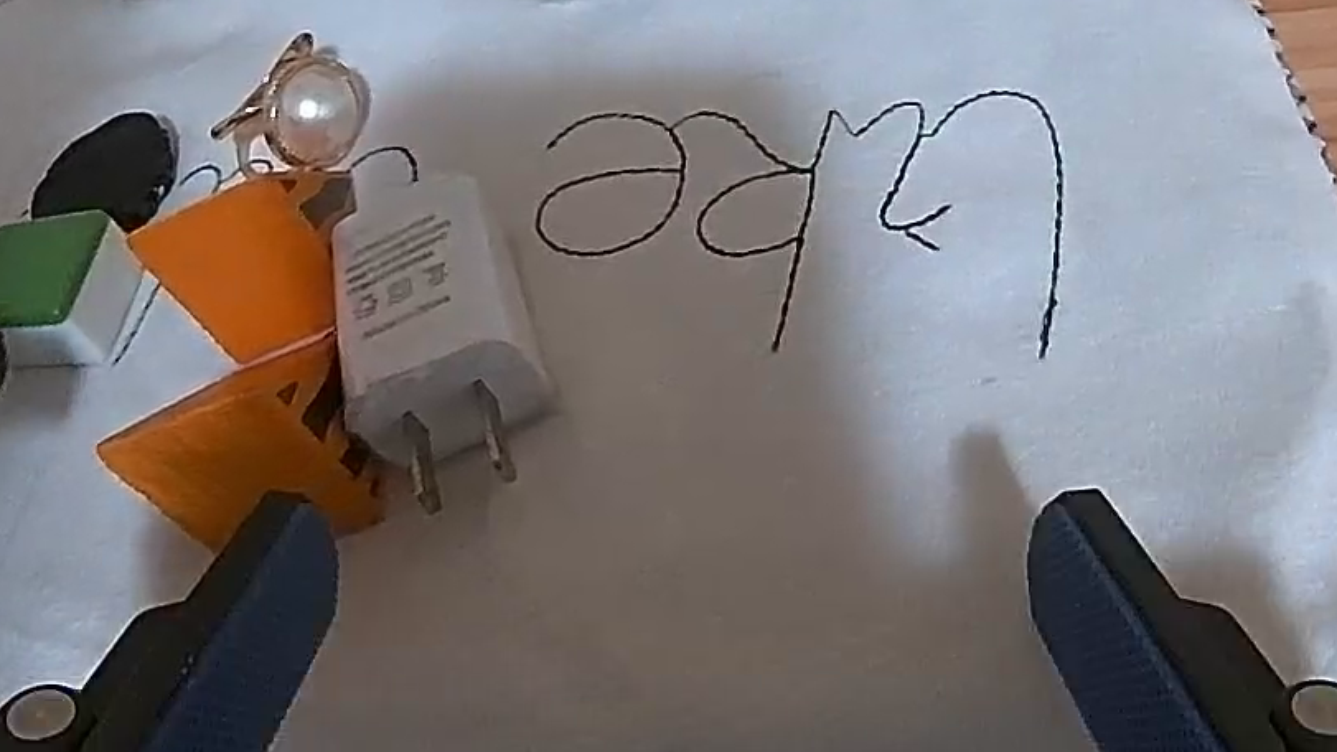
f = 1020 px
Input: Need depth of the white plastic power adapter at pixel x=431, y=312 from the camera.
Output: about 148mm
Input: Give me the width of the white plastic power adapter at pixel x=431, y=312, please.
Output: about 29mm
